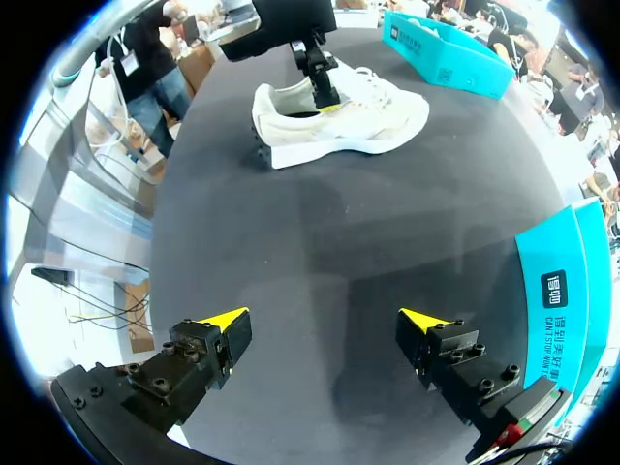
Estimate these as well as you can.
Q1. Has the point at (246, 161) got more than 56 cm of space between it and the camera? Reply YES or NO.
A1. NO

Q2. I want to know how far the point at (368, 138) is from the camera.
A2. 26.0 cm

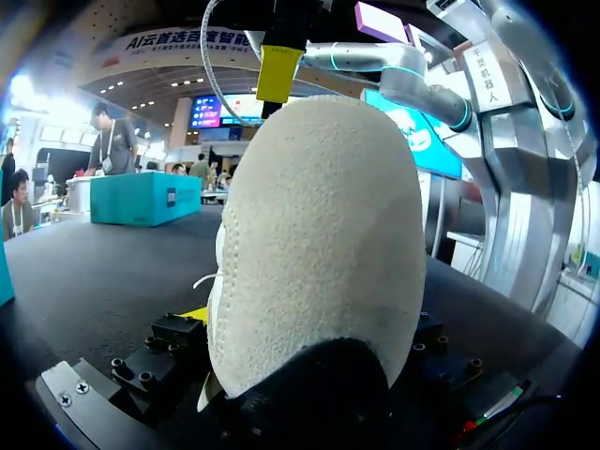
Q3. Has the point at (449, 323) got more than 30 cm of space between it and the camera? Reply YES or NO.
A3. NO

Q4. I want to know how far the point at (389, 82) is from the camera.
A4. 35.4 cm

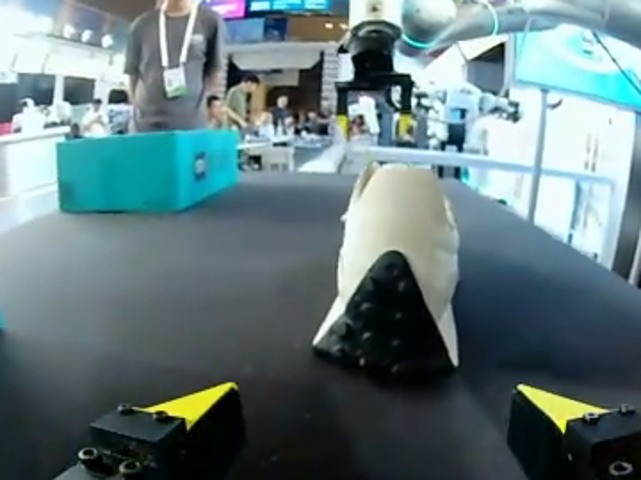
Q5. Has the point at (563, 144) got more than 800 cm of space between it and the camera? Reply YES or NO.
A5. NO

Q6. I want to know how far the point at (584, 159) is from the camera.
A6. 309.0 cm

